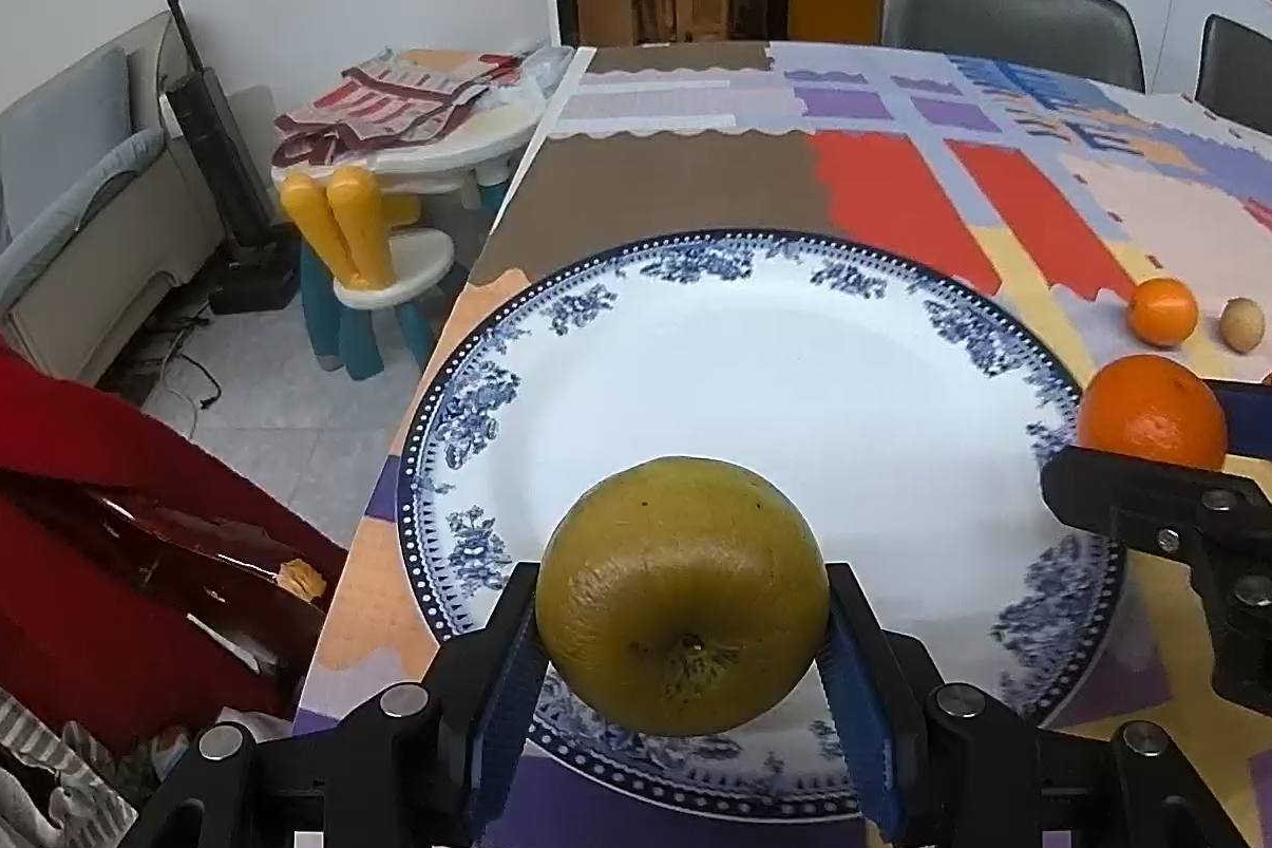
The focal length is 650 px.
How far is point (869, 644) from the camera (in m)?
0.09
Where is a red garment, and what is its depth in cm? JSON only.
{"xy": [169, 674], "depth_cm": 24.6}
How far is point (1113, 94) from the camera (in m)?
0.53
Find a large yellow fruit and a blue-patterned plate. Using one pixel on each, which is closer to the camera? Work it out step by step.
Large yellow fruit: pixel (685, 583), depth ≈ 8.7 cm
Blue-patterned plate: pixel (837, 369), depth ≈ 21.6 cm
Comparison: 8.7 < 21.6
Answer: large yellow fruit
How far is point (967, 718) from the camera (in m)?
0.07
